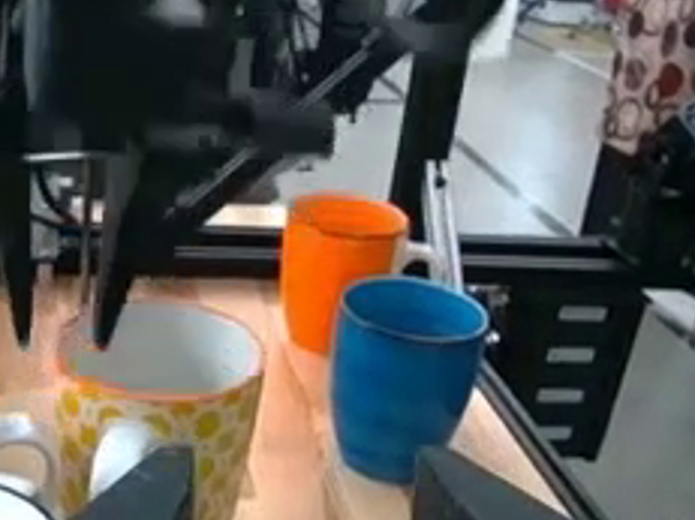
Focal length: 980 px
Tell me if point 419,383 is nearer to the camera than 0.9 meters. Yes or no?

yes

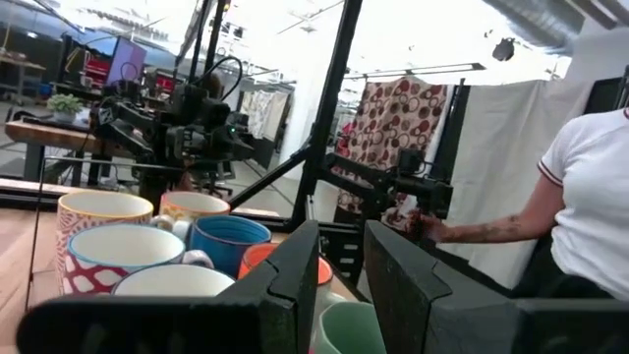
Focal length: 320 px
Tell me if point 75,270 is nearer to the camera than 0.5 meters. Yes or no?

yes

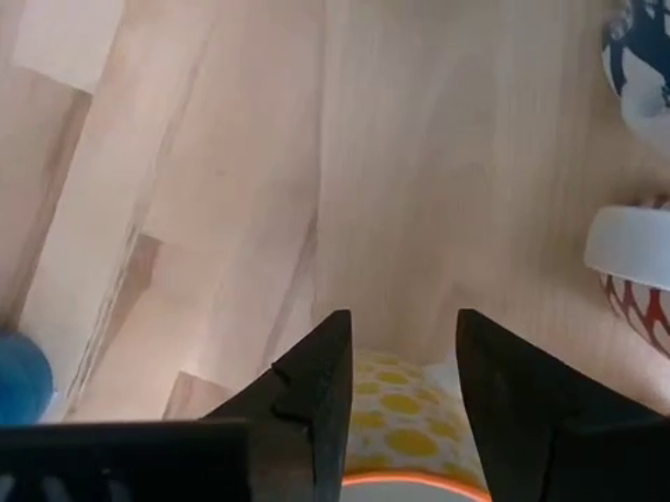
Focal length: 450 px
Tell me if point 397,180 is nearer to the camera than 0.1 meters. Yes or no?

no

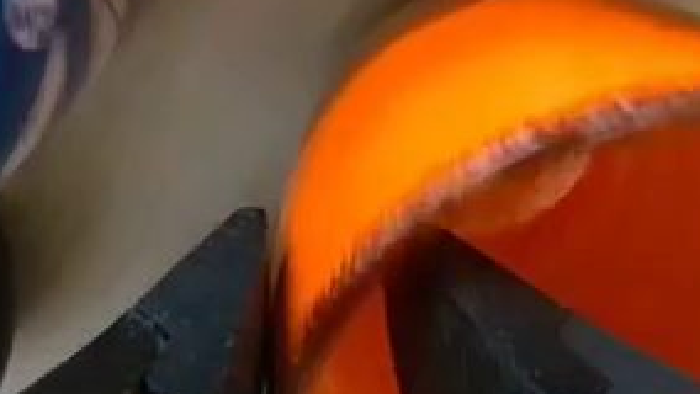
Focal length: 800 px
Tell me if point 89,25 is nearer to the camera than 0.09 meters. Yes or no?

no

